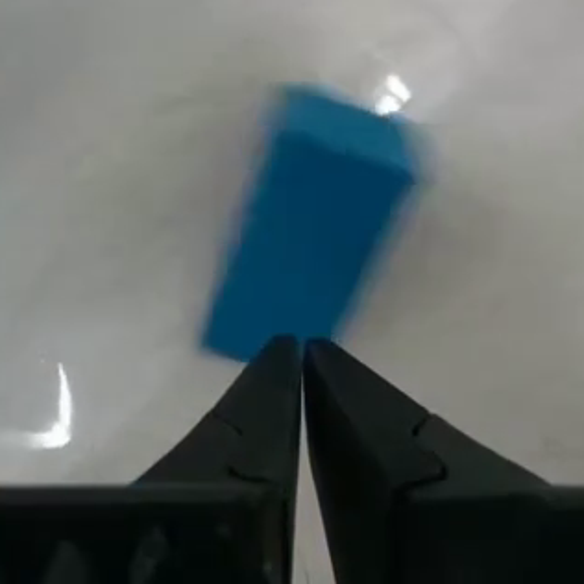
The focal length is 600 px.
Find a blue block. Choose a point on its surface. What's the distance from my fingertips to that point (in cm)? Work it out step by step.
Where the fingertips would meet: at (303, 361), depth ~ 11.0 cm
Blue block: at (335, 180), depth ~ 12.2 cm
Forward = object depth - fingertip depth = 12.2 - 11.0 = 1.2 cm
Right of the fingertips ~ 0.8 cm
Down from the fingertips ~ -3.5 cm
Distance = sqrt(forward**2 + right**2 + down**2) = sqrt(1.2**2 + 0.8**2 + (-3.5)**2) = 3.8 cm
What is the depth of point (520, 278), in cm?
15.6
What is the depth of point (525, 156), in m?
0.15
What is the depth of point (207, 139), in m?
0.14
